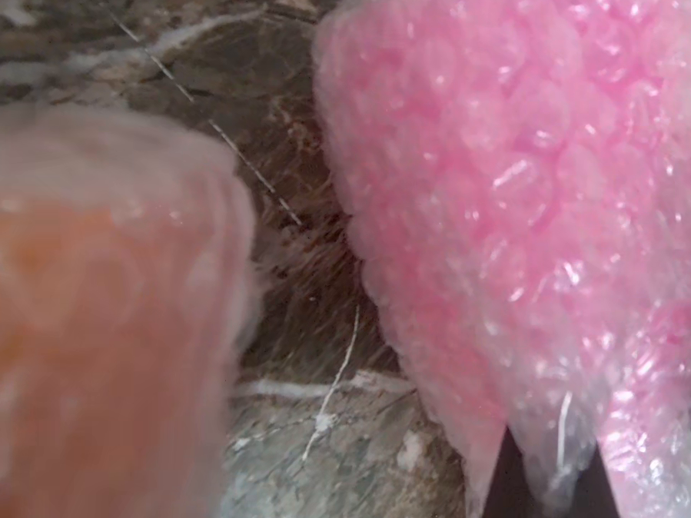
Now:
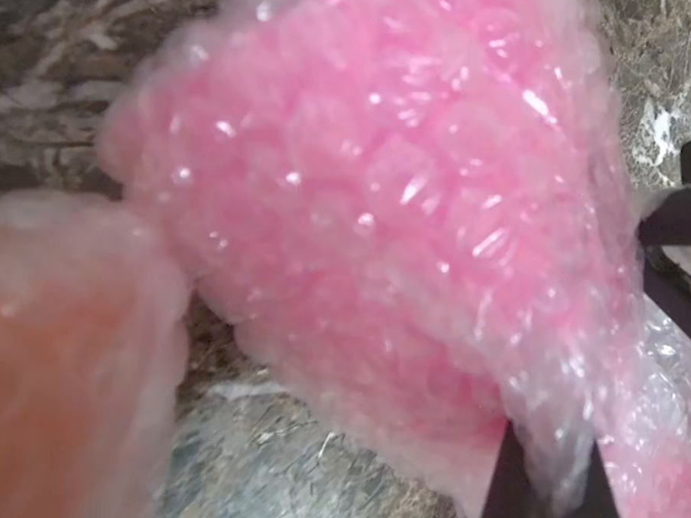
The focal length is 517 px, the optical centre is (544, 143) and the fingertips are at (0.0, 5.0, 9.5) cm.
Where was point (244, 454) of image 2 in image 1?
[222, 462]
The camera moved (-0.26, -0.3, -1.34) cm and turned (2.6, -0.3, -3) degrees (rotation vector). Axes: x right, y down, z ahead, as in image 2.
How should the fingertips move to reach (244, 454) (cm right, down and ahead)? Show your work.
In image 1: (222, 462)
Lens distortion: small
With the camera's turn undone = (222, 462) rotated by (-2.6, 0.3, 3) degrees = (199, 476)
Parallax in x = 199 - 244 = -45 px
Pixels from centre = 199 - 544 = -345 px
Depth = (focal length · move right - pixels from centre · move ahead) / parallax = (517 · (-0.26) - (-345) · (-1.34)) / (-45) = (-134.42 - 462.3) / (-45) = -596.72 / (-45) = 13.3 cm
Right of the camera ≈ -7.8 cm
Down from the camera ≈ 7.6 cm
From the fingertips = (right, down, depth) - fingertips = (-7.8, 7.6, 13.3) - (0.0, 5.0, 9.5) = (-7.8, 2.6, 3.8) cm
Is that point where the fingertips would close? no
